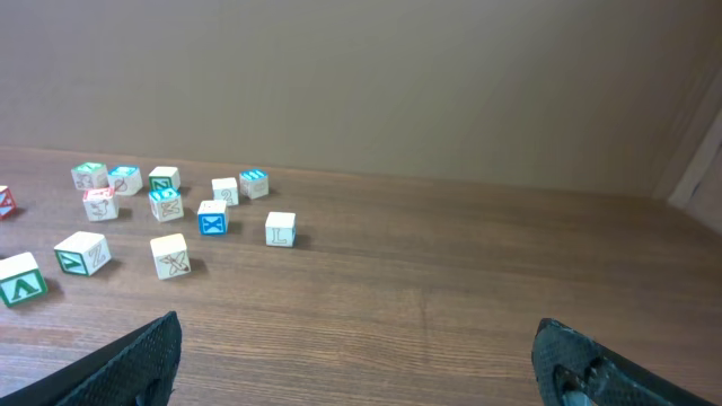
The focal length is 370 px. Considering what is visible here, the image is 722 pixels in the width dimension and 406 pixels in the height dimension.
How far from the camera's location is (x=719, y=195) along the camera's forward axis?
1.872ft

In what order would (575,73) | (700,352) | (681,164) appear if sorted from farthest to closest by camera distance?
(681,164) → (575,73) → (700,352)

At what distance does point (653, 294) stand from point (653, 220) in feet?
0.740

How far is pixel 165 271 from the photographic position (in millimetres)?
357

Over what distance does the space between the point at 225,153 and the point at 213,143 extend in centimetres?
2.4

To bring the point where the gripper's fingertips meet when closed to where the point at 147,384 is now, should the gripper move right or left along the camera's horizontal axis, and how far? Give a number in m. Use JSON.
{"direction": "left", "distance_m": 0.046}

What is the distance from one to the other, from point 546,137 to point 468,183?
0.144 m

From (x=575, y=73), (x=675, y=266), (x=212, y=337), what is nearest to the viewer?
(x=212, y=337)

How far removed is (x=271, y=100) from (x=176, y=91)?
0.151 metres

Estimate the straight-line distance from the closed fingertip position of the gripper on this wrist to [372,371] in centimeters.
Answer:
21.7

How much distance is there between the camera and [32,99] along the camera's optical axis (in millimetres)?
589

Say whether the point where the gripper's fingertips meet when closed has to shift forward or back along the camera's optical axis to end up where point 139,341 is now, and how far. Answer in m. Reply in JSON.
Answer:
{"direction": "back", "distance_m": 0.018}

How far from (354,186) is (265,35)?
0.858ft

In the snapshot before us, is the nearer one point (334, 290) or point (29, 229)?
point (334, 290)

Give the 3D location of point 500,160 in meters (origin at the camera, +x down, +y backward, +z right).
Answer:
(-0.070, -0.620, 0.242)

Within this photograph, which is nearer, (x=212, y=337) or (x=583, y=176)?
(x=212, y=337)

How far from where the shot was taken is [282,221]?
0.418 m

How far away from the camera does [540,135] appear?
0.598 m

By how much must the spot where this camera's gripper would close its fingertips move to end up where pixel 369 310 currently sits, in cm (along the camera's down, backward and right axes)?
(6.8, -25.1, 1.1)

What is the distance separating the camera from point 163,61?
0.557 meters

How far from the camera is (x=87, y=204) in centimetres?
42.9

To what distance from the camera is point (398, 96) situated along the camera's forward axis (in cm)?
57.5

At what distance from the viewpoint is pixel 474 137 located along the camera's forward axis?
1.976ft

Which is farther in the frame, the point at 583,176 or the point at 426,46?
the point at 583,176

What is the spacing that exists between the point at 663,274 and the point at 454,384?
1.107 ft

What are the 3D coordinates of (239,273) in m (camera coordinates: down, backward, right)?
(0.074, -0.377, -0.122)

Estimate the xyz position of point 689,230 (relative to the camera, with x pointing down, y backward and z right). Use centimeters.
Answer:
(4.4, -54.5, 50.0)
